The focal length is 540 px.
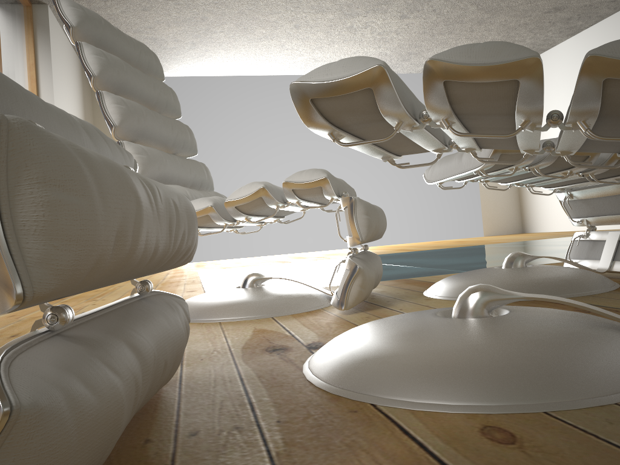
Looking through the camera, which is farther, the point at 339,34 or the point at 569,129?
the point at 339,34

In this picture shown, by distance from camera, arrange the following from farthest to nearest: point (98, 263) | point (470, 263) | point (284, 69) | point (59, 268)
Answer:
point (284, 69)
point (470, 263)
point (98, 263)
point (59, 268)

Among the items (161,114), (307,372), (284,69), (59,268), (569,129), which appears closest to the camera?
(59,268)

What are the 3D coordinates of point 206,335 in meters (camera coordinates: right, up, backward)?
(-0.24, -0.27, -1.24)

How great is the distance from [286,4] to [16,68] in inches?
96.4

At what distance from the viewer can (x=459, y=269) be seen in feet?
8.07

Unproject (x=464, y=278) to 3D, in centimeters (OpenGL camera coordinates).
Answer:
(45, -18, -156)

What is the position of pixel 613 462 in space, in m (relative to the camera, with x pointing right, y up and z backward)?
(0.25, -0.20, -0.44)

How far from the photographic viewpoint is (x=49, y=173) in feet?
1.12

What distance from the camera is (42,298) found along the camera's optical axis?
1.11 feet

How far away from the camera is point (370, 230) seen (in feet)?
4.51

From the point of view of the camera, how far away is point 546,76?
7.30 m

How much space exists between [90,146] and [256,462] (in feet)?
1.37

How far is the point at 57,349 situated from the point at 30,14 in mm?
5162

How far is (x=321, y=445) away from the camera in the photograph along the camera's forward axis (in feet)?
1.74

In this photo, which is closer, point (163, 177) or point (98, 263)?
point (98, 263)

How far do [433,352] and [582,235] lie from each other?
139cm

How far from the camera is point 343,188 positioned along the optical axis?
5.32 ft

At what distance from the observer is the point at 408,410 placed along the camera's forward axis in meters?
0.61

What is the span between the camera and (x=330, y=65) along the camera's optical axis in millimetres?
660

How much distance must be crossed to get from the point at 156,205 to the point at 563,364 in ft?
1.62

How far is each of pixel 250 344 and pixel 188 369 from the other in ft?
0.65

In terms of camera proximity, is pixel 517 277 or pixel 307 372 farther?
pixel 517 277
